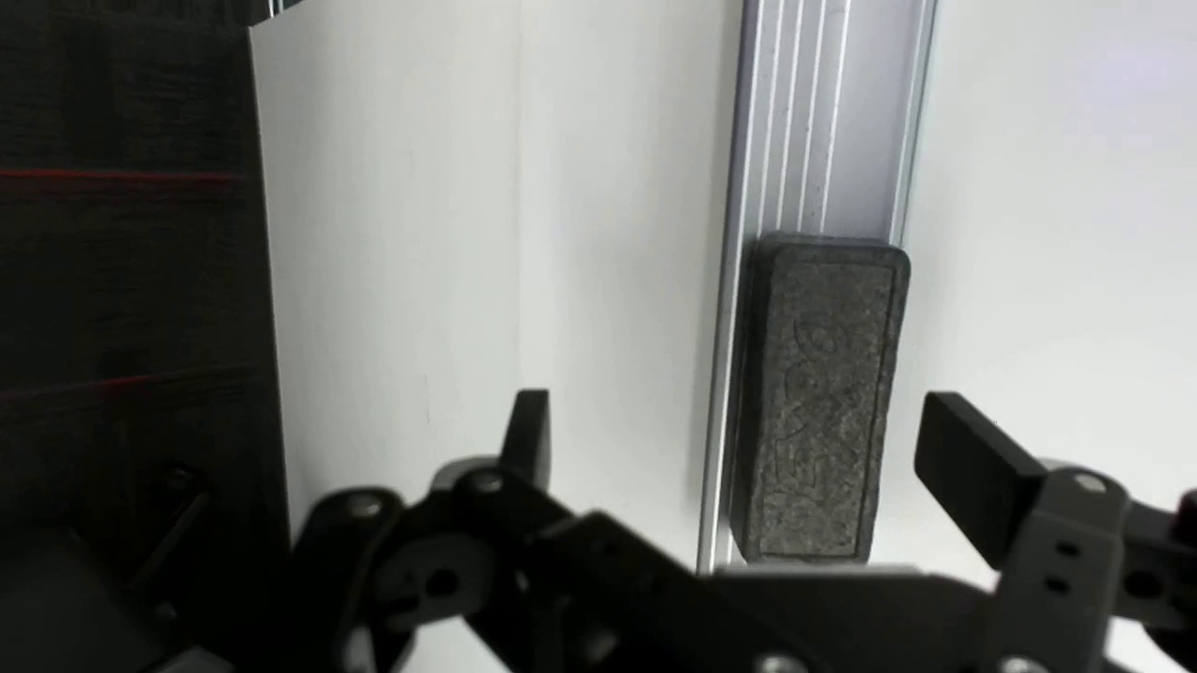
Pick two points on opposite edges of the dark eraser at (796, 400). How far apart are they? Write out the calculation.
True size ≈ 5.2 cm
Edges: (739, 393), (886, 411)
Apparent size = √((886 − 739)² + (411 − 393)²) = 148 px
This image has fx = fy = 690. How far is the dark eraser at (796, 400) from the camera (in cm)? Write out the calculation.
Depth = focal length × true size / apparent size = 690 × 5.2 / 148 = 24.2 cm
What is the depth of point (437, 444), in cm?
63.0
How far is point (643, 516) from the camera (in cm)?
40.4
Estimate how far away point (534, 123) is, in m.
0.44
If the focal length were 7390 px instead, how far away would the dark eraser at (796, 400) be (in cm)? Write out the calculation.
Depth = focal length × true size / apparent size = 7390 × 5.2 / 148 = 259.6 cm
